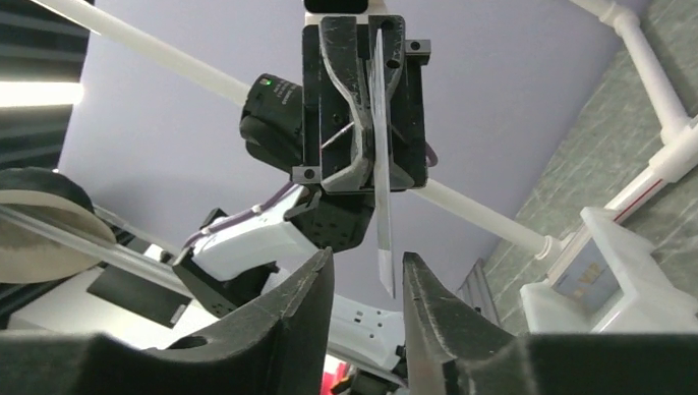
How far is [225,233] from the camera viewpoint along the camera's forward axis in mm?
497

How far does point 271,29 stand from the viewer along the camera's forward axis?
76.7cm

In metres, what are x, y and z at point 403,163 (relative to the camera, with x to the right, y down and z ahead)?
(0.031, -0.019, 0.250)

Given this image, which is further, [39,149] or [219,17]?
[39,149]

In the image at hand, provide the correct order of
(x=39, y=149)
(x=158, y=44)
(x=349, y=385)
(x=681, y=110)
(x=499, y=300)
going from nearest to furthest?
(x=681, y=110) < (x=158, y=44) < (x=499, y=300) < (x=349, y=385) < (x=39, y=149)

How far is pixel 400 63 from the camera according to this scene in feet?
0.779

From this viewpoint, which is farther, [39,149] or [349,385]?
[39,149]

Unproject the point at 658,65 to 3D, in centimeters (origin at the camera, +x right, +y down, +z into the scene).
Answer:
(38.4, -16.4, 51.6)

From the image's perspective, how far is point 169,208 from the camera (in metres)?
0.976

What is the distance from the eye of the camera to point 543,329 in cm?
41.9

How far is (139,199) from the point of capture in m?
0.981

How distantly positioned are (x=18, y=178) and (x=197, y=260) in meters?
0.589

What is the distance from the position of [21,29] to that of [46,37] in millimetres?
161

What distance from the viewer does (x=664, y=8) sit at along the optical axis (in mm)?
595

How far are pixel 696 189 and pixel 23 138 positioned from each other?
3.667 m

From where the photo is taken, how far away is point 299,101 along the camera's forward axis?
0.342 metres

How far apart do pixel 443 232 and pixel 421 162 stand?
2.002 ft

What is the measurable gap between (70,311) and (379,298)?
13.154ft

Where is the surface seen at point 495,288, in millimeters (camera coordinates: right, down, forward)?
(251, 156, 738)

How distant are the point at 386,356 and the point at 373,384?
0.566 metres

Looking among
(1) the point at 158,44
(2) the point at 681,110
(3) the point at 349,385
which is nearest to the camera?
(2) the point at 681,110

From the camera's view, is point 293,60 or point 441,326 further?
point 293,60

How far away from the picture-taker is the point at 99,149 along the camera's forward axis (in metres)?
0.960
